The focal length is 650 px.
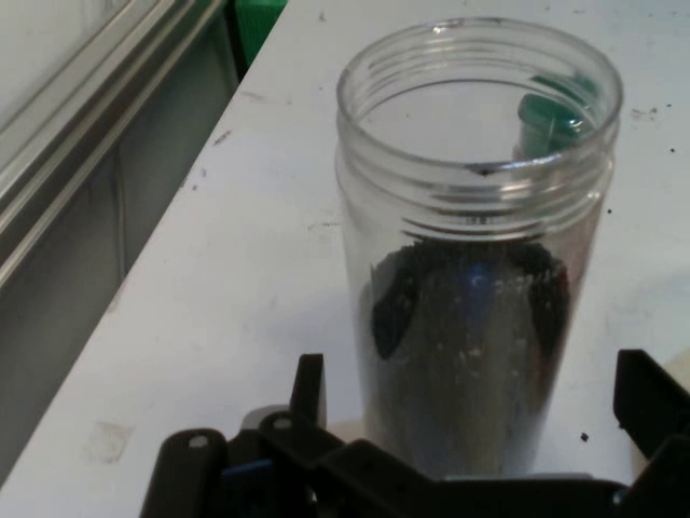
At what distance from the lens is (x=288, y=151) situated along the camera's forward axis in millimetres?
433

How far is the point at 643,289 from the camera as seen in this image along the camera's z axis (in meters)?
0.325

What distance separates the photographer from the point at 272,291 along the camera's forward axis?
347 millimetres

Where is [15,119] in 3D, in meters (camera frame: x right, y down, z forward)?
(-0.253, -0.107, 0.506)

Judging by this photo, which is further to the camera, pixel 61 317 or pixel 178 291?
pixel 61 317

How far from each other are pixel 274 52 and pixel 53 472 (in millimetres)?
361

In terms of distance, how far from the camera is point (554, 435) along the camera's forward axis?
0.901 feet

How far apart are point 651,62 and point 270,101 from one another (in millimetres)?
274

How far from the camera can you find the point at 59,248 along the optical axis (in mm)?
602

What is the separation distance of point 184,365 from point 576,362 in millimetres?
184

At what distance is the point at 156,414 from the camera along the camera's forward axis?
29.9 cm

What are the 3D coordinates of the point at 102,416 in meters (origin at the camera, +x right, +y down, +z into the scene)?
(-0.111, 0.072, 0.301)

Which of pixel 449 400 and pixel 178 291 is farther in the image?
pixel 178 291

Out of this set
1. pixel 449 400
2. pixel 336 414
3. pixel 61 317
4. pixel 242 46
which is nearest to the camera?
pixel 449 400

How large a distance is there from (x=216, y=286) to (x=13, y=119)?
0.884 feet

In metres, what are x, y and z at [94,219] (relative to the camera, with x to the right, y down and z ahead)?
(-0.250, -0.039, 0.653)

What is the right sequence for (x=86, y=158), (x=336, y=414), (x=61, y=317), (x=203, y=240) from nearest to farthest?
1. (x=336, y=414)
2. (x=203, y=240)
3. (x=86, y=158)
4. (x=61, y=317)

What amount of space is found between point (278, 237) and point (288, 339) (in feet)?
0.245

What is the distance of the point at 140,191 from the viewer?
0.737 meters

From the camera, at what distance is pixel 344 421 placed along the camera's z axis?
0.289 meters

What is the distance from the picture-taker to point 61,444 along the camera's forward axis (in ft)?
0.960

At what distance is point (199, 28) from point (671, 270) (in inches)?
21.34

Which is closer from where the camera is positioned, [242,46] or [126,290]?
[126,290]
